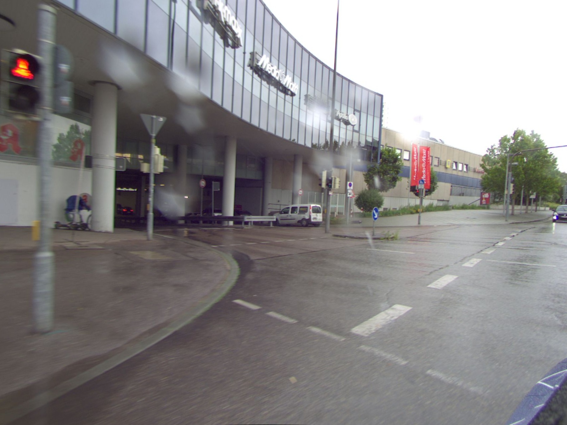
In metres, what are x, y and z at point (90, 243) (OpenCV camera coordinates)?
(-5.29, 0.83, 9.39)

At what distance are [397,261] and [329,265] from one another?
1.96 m

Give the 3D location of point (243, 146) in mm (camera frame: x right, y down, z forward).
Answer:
(-3285, -5268, 28852)

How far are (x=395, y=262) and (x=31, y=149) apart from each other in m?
12.7

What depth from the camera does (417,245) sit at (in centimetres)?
1257

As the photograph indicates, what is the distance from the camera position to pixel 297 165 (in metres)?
32.5

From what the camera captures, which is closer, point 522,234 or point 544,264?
point 544,264

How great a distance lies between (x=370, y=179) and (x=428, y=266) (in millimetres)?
32722

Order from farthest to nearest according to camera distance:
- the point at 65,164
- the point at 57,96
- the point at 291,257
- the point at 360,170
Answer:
the point at 360,170 > the point at 65,164 > the point at 291,257 > the point at 57,96

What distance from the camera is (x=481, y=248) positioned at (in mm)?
12093

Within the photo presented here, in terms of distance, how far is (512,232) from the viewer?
18858 mm

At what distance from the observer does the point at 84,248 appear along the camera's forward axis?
8367 mm

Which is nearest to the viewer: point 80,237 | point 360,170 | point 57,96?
point 57,96

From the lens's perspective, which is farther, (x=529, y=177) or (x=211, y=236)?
(x=529, y=177)

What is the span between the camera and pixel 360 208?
1528 inches

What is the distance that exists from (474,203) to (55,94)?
5969 centimetres

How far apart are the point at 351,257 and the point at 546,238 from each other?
11762 millimetres

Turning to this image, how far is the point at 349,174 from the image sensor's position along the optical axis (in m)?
39.2

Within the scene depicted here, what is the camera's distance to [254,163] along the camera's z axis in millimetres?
35538

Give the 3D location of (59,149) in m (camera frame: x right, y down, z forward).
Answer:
(-8.77, -2.36, 13.36)

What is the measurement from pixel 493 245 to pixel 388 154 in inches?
1123

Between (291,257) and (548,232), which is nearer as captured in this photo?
(291,257)

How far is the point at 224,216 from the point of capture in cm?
2344
